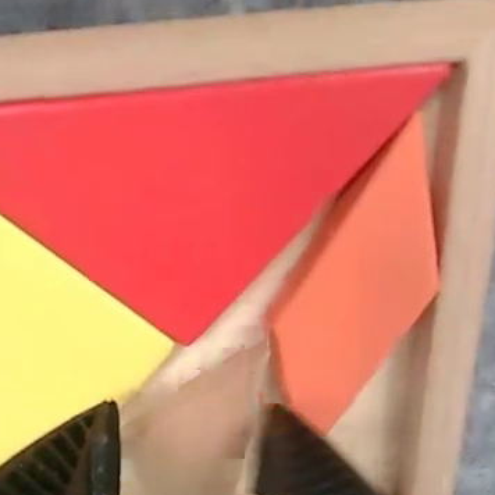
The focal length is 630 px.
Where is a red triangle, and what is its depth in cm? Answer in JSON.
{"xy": [166, 192], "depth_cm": 11.4}
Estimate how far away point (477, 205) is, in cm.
12.2
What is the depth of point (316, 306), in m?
0.127
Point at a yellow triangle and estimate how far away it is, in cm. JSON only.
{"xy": [31, 345], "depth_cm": 12.6}
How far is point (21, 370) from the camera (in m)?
0.128
